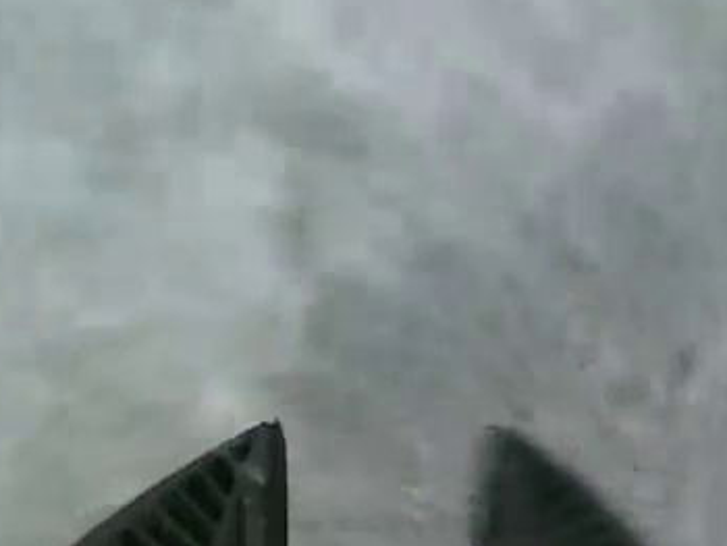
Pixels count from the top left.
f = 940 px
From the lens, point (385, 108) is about 5.3 inches away.
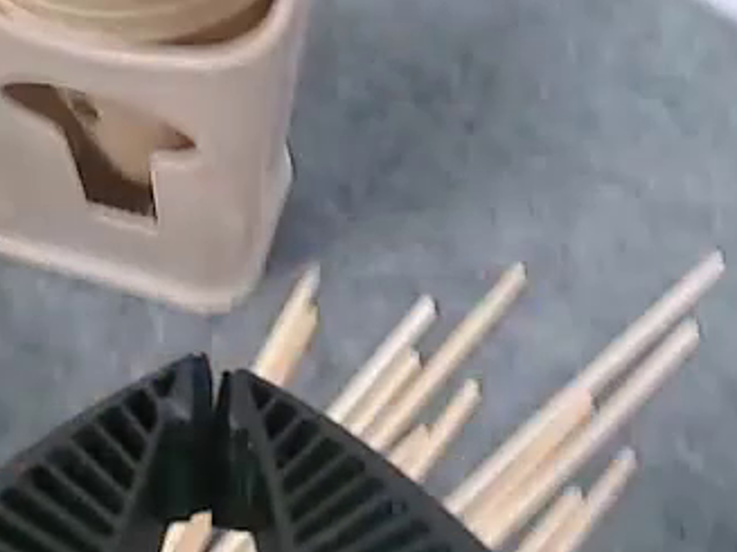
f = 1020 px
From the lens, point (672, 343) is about 13.9 inches away.
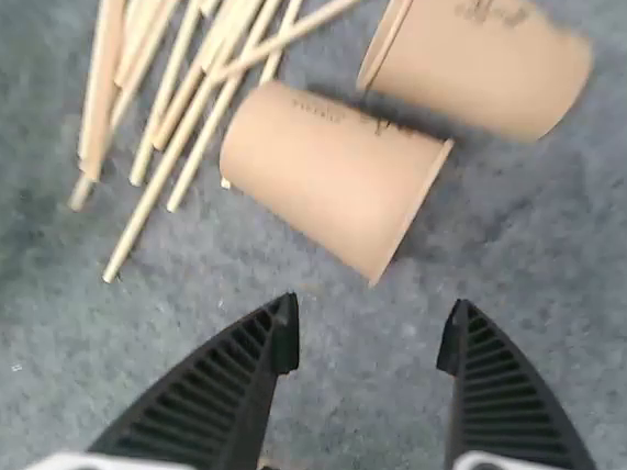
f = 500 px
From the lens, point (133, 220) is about 10.1 inches away.
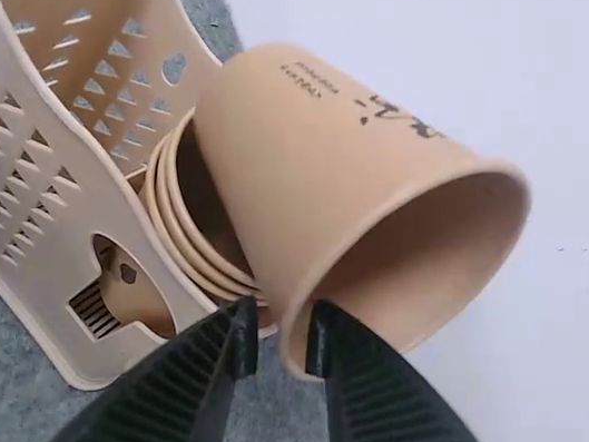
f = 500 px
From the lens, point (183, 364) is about 4.0 inches away.
